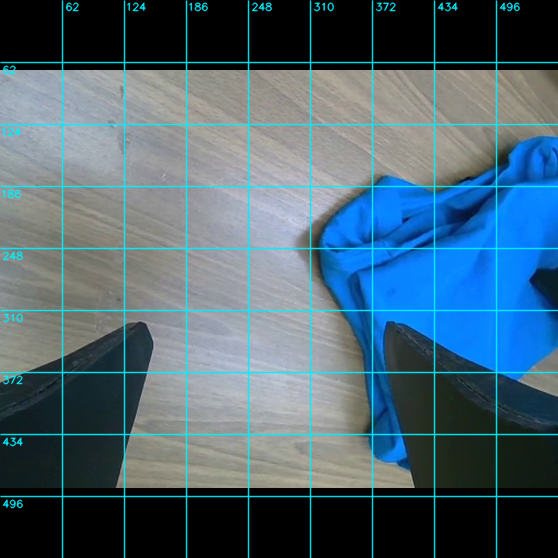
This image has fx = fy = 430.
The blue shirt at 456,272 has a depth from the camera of 32.1 centimeters.
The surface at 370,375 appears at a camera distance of 33.8 centimeters.
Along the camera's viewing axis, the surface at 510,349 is 38.1 centimeters out.
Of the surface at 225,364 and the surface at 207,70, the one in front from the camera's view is the surface at 207,70.
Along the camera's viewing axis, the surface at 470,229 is 31.6 centimeters out.
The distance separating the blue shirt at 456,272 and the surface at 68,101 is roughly 27.4 centimeters.
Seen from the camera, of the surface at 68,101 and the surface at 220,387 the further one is the surface at 220,387.
